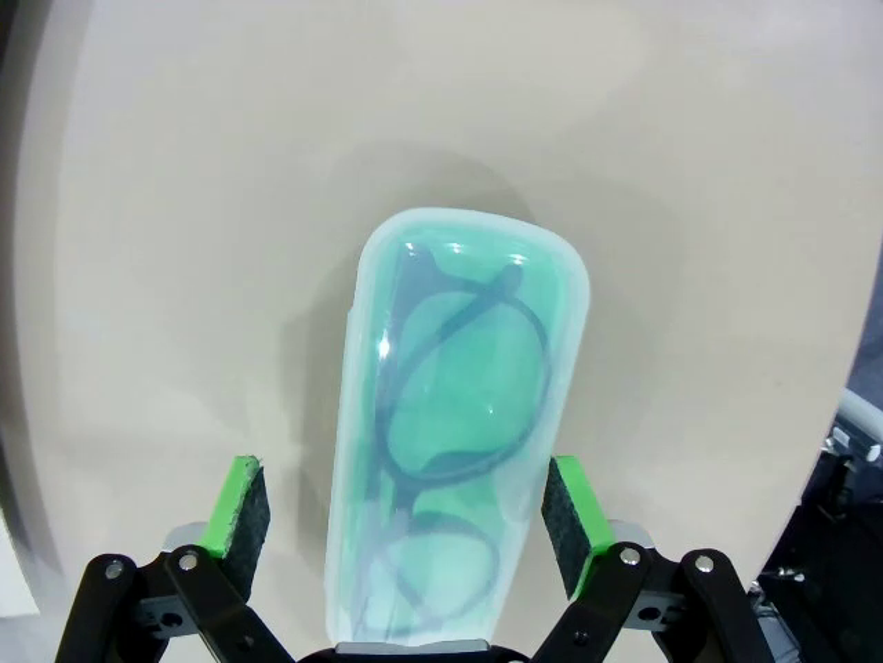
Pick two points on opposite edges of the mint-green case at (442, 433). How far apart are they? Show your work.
Actual span ~ 6.5 cm
Endpoints: (338, 414), (551, 454)
Apparent span = sqrt((551 - 338)**2 + (454 - 414)**2) = 217 px
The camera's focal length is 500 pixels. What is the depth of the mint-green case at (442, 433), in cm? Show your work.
Distance = focal length * actual span / apparent span = 500 * 6.5 / 217 = 15.0 cm
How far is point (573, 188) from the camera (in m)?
0.141
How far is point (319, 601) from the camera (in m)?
0.188
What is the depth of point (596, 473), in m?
0.168
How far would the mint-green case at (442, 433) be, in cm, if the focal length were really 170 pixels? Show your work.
Distance = focal length * actual span / apparent span = 170 * 6.5 / 217 = 5.1 cm
